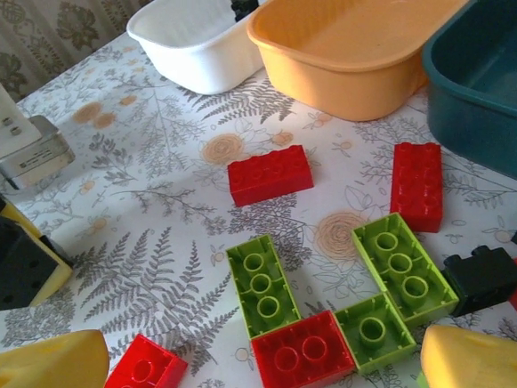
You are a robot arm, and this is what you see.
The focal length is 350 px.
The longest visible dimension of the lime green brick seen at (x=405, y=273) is 66 millimetres.
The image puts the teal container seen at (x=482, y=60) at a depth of 300 millimetres.
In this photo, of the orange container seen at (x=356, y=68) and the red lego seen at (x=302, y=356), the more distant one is the orange container.
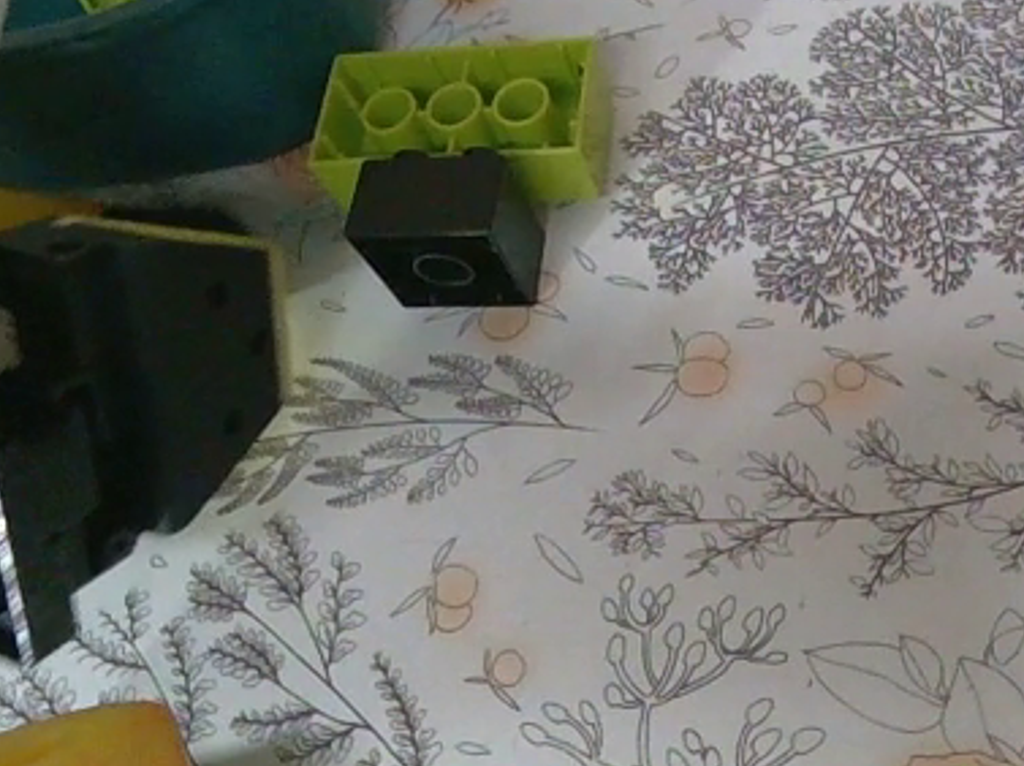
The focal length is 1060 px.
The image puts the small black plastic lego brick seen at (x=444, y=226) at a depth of 212 millimetres.
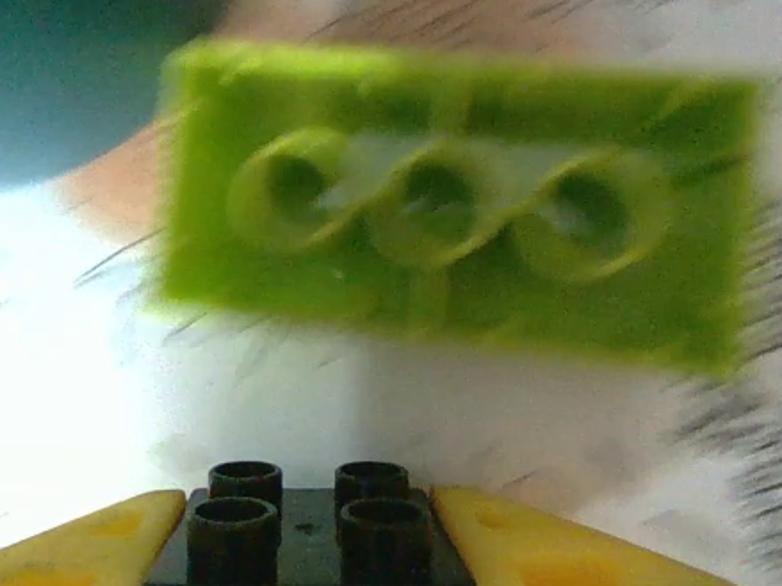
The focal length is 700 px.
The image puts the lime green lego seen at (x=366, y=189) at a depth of 79 millimetres.
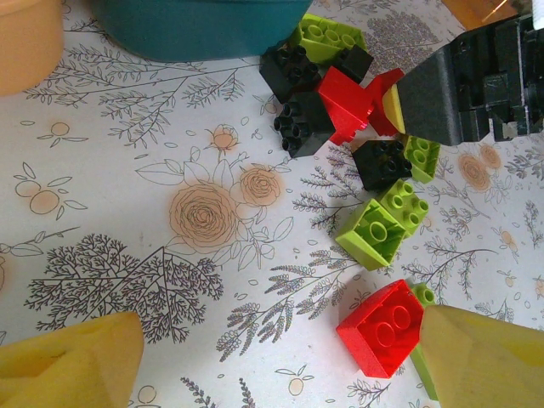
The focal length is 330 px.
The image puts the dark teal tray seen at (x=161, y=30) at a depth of 185 millimetres.
